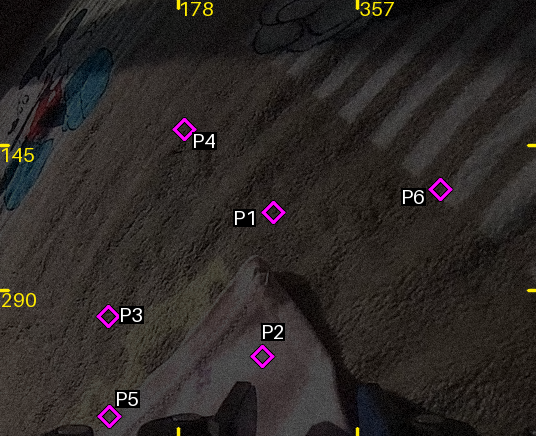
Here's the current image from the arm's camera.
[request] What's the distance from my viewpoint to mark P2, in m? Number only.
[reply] 0.188
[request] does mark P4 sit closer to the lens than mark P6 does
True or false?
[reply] False.
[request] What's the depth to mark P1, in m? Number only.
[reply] 0.219
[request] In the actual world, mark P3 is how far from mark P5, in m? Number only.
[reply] 0.056
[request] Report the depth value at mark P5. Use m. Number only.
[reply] 0.233
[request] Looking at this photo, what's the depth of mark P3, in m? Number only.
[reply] 0.267
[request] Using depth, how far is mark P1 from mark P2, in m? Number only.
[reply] 0.062
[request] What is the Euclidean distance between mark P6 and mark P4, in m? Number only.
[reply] 0.165
